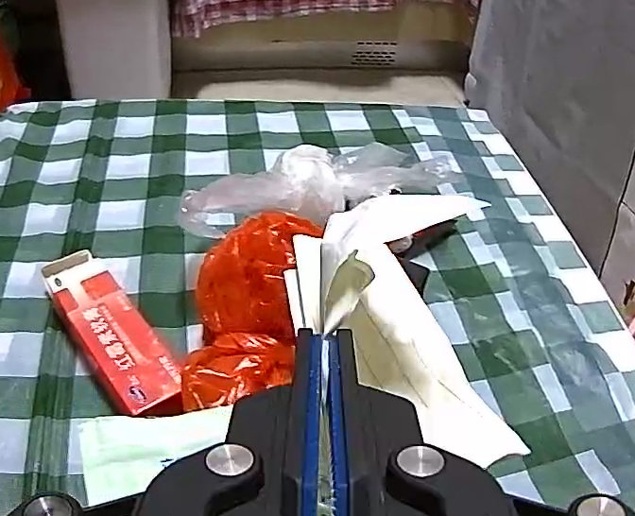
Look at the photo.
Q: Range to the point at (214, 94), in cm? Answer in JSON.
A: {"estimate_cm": 116.5}
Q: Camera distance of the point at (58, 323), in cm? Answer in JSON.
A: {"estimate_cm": 30.4}
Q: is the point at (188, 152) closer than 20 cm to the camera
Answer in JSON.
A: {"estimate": false}
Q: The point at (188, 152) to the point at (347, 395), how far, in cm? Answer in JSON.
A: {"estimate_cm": 37.0}
